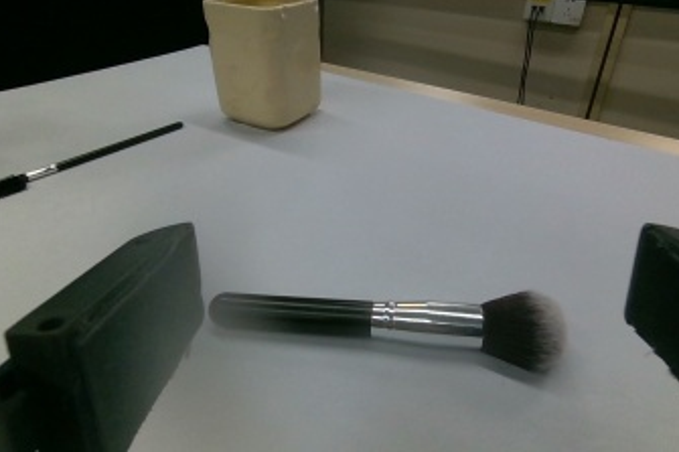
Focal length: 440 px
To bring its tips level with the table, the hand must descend ten centimetres.
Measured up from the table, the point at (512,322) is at two centimetres.
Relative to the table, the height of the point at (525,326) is two centimetres.
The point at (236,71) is five centimetres above the table.
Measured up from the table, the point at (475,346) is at zero centimetres.
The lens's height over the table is seventeen centimetres.
